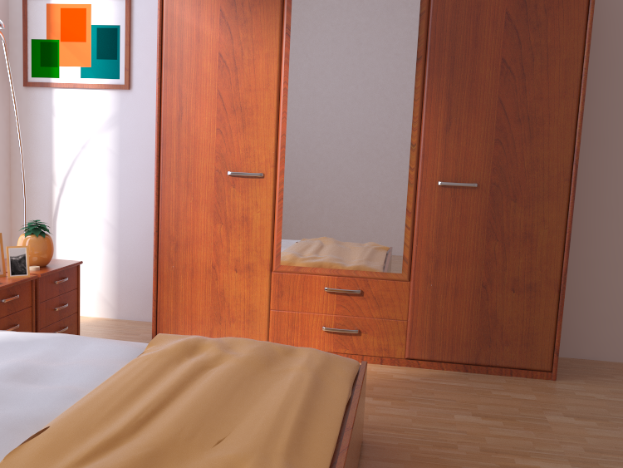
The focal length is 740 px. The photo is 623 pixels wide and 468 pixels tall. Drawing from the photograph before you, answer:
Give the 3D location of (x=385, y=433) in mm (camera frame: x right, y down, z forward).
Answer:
(277, 743, 2737)

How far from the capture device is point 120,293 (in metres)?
4.28

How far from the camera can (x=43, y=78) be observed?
4.20 metres

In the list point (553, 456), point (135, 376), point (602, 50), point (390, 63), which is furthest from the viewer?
point (602, 50)

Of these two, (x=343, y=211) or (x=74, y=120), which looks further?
(x=74, y=120)

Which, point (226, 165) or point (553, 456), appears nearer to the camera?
point (553, 456)

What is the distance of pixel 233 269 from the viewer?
3.70 metres

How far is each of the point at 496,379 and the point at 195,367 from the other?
69.7 inches

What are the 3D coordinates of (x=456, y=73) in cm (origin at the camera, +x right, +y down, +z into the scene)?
(67, -74, 346)

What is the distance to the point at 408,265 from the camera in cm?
358

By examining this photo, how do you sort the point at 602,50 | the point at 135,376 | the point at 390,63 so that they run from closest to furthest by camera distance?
the point at 135,376 < the point at 390,63 < the point at 602,50

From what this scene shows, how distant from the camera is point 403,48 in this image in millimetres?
3476

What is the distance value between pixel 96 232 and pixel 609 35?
2.94 m

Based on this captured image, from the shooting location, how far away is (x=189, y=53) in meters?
3.62

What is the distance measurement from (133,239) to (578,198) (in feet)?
8.02

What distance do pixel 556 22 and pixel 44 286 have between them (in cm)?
261

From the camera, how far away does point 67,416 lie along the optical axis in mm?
1812

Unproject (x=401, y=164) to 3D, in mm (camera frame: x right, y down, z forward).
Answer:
(425, -329, 3529)

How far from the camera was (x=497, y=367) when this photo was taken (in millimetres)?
3580

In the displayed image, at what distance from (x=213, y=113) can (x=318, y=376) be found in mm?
1752

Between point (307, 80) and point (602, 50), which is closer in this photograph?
point (307, 80)

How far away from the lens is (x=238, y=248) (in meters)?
3.68

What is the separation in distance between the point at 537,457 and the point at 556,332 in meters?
1.04
